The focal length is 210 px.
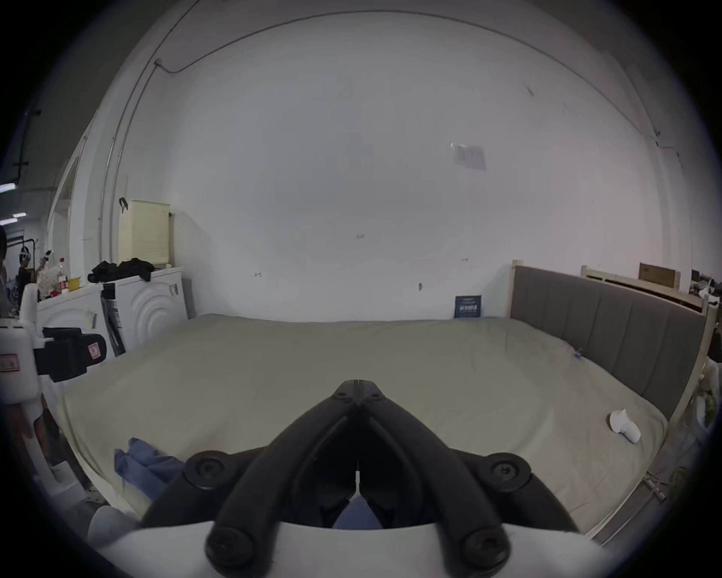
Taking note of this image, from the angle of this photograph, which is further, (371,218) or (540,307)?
(371,218)

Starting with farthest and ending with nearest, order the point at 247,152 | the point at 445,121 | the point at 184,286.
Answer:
1. the point at 184,286
2. the point at 247,152
3. the point at 445,121

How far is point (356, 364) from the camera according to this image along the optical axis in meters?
0.70

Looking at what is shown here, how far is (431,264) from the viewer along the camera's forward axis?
3.803 feet

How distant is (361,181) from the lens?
1096 mm

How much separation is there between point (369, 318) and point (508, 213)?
1.09 metres

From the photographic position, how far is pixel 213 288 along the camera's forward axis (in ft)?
4.14

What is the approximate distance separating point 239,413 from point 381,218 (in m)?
1.08

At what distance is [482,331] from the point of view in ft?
2.95

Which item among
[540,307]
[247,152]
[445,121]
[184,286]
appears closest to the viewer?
[540,307]

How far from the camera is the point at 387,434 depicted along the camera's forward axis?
6.4cm

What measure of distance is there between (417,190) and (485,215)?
0.44 m

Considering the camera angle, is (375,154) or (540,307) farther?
(375,154)

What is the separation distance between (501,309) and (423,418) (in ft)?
3.52

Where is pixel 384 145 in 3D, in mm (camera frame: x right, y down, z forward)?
(133, -827, 1046)

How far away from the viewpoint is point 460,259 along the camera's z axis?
1.14 meters

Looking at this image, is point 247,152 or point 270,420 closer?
point 270,420

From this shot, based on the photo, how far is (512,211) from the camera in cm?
106.5

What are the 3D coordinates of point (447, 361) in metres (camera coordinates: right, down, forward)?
(0.300, 0.250, 0.681)

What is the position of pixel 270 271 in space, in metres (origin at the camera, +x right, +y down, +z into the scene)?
(-0.550, -0.109, 1.214)

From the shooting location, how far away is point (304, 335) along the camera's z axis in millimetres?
951

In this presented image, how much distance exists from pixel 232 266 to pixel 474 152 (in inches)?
66.46

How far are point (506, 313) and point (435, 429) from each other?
108.3 cm
